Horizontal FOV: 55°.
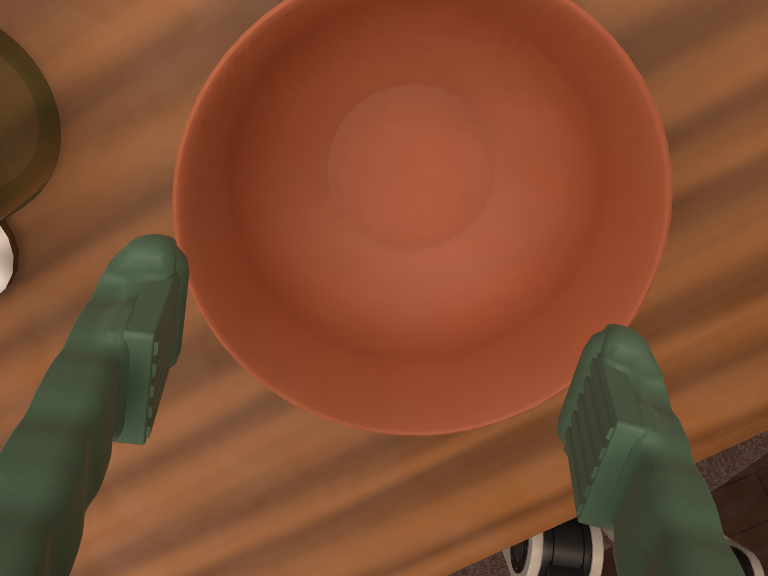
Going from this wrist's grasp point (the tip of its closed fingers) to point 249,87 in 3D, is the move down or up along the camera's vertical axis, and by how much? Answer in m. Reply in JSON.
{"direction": "up", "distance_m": 0.090}

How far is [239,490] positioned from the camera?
16.72 inches

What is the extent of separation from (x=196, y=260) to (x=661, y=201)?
0.172 m

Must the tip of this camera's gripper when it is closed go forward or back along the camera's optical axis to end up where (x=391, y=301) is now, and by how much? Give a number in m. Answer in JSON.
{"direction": "forward", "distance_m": 0.178}

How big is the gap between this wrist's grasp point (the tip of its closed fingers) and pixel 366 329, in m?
0.170

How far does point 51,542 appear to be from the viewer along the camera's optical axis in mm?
97

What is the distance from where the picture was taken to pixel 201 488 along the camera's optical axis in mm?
424

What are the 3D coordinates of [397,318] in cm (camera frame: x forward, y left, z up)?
(35.2, -0.6, -1.5)

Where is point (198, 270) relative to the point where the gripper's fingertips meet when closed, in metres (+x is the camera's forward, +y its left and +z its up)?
(0.102, 0.069, 0.020)

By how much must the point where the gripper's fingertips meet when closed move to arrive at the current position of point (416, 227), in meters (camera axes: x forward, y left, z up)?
(0.179, -0.016, 0.043)

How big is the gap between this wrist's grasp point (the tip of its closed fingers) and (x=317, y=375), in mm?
141

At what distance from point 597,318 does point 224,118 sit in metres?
0.166

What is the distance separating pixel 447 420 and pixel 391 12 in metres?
0.166

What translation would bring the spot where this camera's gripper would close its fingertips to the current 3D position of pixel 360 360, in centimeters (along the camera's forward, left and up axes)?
(15.5, 1.0, -1.9)

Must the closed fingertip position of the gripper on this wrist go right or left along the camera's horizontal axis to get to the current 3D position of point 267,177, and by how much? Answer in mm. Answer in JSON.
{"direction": "left", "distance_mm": 51}

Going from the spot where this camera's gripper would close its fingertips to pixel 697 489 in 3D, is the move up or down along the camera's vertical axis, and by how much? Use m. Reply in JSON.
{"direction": "down", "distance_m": 0.021}

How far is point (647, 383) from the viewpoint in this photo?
160 millimetres

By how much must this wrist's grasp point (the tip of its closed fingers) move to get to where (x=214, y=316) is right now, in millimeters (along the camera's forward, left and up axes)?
(106, 64, 3)

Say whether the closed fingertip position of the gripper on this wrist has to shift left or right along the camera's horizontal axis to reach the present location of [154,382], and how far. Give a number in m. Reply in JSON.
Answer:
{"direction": "left", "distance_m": 0.043}

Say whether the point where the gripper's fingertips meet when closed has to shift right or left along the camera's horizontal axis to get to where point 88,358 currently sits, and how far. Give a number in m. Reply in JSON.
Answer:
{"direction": "left", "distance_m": 0.050}
